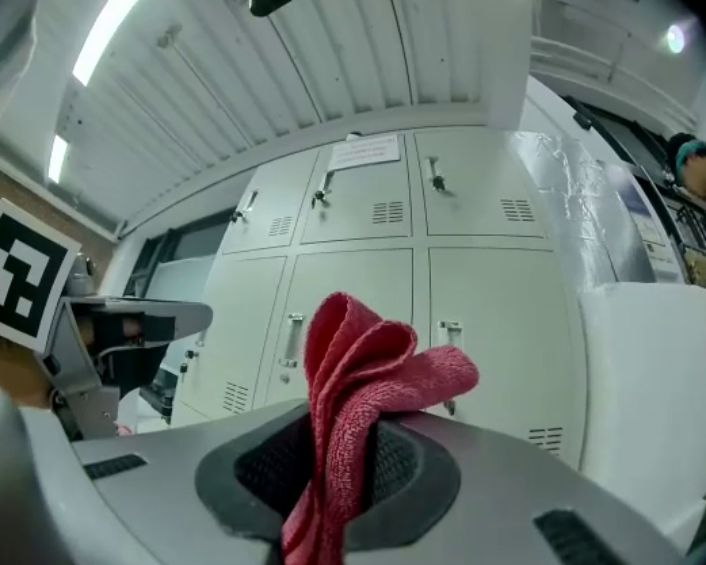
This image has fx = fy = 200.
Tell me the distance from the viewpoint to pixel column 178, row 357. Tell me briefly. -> 144.8 centimetres from the camera.
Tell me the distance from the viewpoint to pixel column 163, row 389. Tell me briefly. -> 135.5 centimetres from the camera.
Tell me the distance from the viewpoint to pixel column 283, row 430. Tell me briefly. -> 6.4 centimetres from the camera.
